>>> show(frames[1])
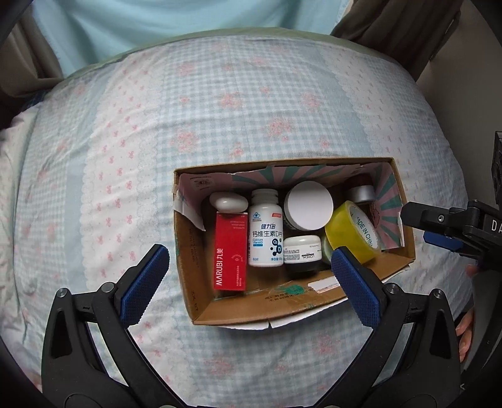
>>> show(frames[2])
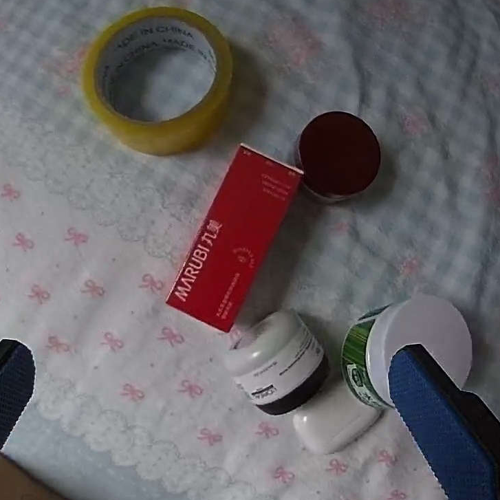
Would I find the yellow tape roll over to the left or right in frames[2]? left
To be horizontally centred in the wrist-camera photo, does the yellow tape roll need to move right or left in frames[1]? left
